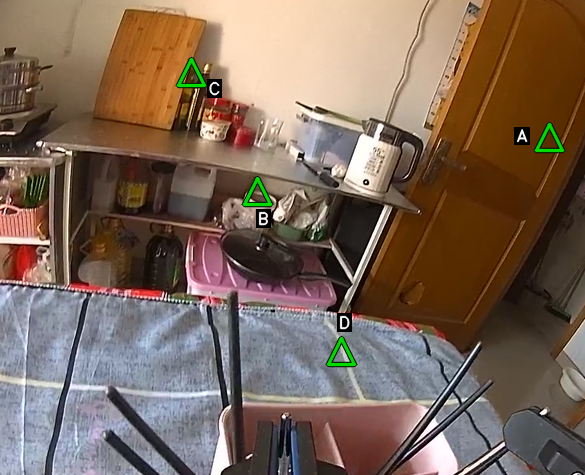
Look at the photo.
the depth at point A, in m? 1.37 m.
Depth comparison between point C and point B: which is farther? Point B.
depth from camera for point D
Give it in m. 0.48 m.
